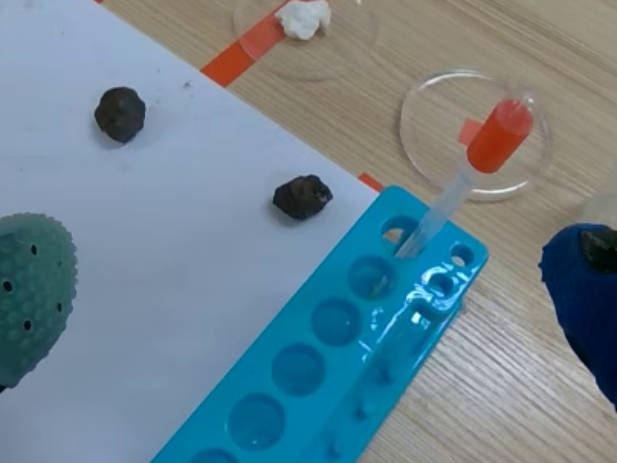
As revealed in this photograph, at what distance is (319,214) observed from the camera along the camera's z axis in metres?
0.326

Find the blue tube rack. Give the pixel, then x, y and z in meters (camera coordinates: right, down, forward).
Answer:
[310,401], at (0.001, 0.059, 0.209)

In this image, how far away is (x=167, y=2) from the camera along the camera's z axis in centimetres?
39.3

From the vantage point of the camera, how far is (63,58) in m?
0.366

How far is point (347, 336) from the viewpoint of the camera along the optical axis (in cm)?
22.3

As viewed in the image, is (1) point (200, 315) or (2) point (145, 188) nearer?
(1) point (200, 315)

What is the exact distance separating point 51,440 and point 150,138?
6.41 inches

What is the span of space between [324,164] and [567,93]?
172mm

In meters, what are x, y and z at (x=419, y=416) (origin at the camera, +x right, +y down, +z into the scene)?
(0.053, 0.088, 0.281)

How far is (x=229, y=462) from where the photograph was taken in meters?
0.201

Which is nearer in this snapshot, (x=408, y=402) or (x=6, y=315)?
(x=6, y=315)

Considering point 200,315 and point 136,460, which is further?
point 200,315

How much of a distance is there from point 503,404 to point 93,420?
0.190 m

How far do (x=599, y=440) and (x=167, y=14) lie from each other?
1.150 feet

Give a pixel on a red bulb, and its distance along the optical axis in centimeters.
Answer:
[500, 141], 16.9 centimeters

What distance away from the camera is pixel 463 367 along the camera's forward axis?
0.959 ft

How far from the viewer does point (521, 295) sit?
12.25 inches

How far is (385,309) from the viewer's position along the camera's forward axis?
0.227m

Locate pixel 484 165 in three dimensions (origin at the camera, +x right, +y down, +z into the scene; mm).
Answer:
(54, -20, 179)
